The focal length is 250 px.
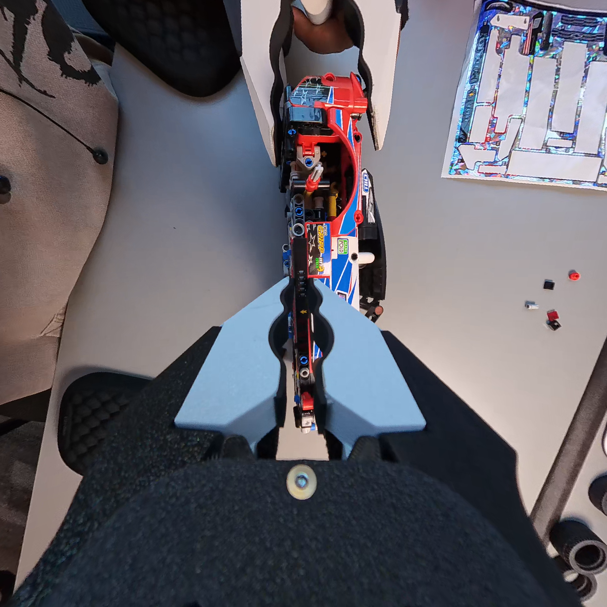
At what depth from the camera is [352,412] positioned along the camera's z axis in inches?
2.62

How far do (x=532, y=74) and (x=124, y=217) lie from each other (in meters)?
0.441

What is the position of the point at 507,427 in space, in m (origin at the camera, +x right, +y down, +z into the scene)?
(0.225, 0.136, 0.280)

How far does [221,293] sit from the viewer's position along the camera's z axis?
288mm

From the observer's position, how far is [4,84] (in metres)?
0.192

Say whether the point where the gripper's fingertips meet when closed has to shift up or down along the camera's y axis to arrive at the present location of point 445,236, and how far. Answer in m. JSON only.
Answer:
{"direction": "up", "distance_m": 0.056}

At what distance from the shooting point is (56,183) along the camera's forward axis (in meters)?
0.236

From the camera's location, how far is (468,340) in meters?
0.275

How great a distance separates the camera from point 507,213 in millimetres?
260

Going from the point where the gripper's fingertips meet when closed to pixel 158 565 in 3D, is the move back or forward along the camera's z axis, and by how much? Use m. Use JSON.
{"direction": "back", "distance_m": 0.113}

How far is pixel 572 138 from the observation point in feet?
0.806

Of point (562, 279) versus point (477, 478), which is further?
point (562, 279)

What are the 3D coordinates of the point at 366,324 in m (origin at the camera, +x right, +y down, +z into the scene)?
(0.024, 0.008, 0.097)

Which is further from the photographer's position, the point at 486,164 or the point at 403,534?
the point at 486,164

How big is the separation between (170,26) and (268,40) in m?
0.177

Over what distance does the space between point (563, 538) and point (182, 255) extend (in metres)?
0.517

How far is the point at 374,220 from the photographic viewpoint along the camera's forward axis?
0.182 meters

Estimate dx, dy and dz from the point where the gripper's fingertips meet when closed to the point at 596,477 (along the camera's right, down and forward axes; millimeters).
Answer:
(321, 205, 126)

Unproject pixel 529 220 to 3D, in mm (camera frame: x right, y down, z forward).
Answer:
(230, -84, 259)

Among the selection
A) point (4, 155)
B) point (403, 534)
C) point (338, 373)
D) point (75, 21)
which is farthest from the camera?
point (75, 21)

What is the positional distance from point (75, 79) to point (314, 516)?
0.370 meters

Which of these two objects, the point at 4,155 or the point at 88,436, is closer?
the point at 4,155

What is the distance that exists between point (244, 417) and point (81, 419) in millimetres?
345

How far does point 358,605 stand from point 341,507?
0.012 meters

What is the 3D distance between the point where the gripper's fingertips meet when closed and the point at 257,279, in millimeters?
142

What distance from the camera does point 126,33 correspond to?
0.252 meters

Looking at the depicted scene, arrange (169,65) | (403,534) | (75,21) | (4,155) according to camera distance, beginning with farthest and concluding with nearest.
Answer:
(75,21) > (169,65) > (4,155) > (403,534)
